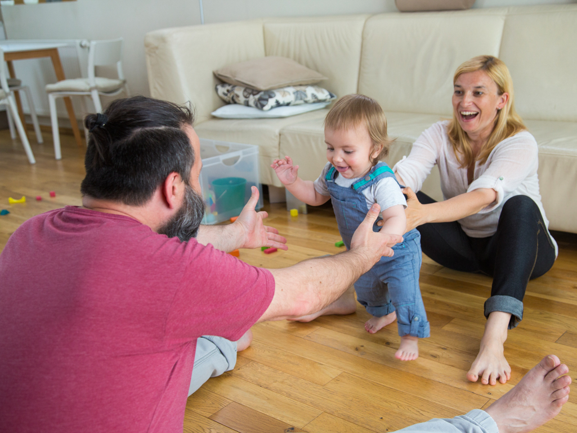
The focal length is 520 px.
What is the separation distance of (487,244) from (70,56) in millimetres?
4377

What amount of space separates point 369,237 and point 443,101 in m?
1.65

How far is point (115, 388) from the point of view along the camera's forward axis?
75 centimetres

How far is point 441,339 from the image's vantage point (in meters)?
1.55

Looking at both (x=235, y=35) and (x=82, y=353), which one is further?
(x=235, y=35)

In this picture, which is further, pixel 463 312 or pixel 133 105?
pixel 463 312

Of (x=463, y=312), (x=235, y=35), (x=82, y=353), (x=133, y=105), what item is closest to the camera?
(x=82, y=353)

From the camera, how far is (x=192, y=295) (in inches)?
30.5

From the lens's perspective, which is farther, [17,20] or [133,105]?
[17,20]

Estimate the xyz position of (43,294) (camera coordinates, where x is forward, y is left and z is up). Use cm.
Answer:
(73, 34, -11)

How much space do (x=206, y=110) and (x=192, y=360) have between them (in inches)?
90.9

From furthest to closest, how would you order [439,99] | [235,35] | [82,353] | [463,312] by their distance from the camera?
[235,35], [439,99], [463,312], [82,353]

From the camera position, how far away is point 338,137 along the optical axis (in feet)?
4.58

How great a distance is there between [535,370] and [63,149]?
14.1 feet

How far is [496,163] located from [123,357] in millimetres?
1249

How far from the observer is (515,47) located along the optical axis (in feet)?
7.78

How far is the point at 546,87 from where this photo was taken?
231 centimetres

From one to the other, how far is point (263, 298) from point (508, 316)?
84 centimetres

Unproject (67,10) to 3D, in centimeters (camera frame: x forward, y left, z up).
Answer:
(481, 203, 189)

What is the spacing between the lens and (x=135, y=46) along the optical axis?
441 cm

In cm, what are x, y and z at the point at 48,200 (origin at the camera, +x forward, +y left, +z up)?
(314, 144, 10)

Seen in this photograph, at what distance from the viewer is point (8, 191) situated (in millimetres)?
3382

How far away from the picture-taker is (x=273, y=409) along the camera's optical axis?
1.28 m
